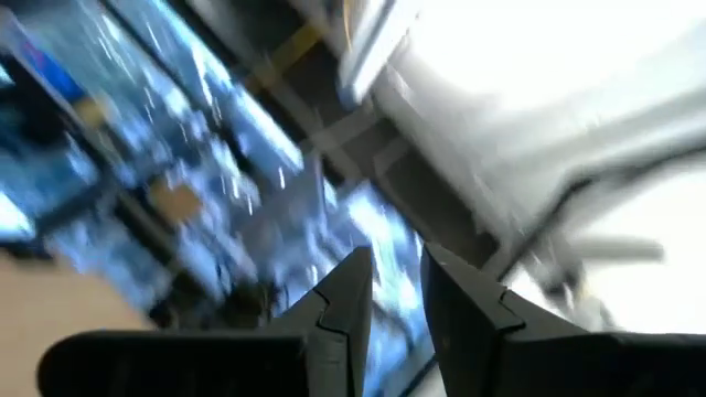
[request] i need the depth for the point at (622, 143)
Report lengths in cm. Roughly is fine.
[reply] Maybe 149 cm.
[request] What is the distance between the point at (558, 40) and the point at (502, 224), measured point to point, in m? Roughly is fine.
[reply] Around 1.20 m.
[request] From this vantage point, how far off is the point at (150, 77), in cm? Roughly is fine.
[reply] Looks like 206 cm.
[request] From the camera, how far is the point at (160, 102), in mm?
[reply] I'd estimate 2053 mm.
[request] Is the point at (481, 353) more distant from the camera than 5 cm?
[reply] Yes.
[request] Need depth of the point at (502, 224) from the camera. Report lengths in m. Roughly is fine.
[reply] The point at (502, 224) sits about 2.30 m away.
